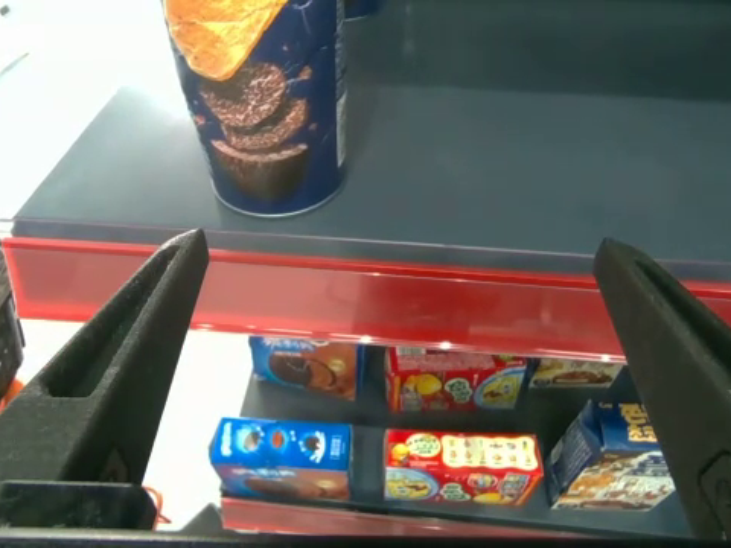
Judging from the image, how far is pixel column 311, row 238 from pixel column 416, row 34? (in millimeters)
About 202 millimeters.

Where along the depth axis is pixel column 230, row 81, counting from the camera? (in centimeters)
Estimated at 17.9 centimeters.

